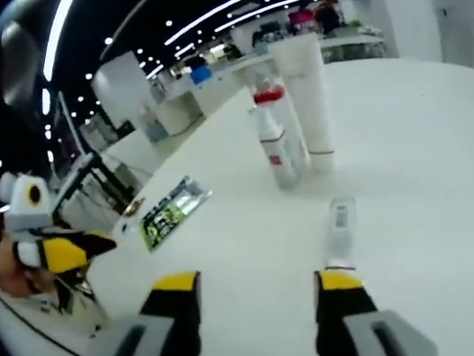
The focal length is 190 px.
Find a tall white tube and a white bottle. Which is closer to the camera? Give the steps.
Tall white tube: pixel (297, 55), depth ≈ 16.8 cm
White bottle: pixel (272, 133), depth ≈ 22.2 cm
Compare the depths: 16.8 < 22.2
Closer to the camera: tall white tube
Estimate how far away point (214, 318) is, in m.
0.170
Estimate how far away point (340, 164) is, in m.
0.268
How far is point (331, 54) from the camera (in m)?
2.321
